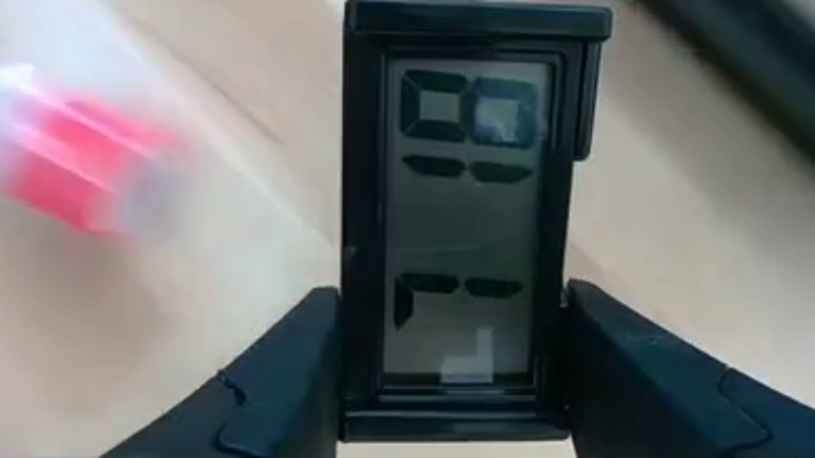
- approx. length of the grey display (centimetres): 6
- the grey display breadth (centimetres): 3
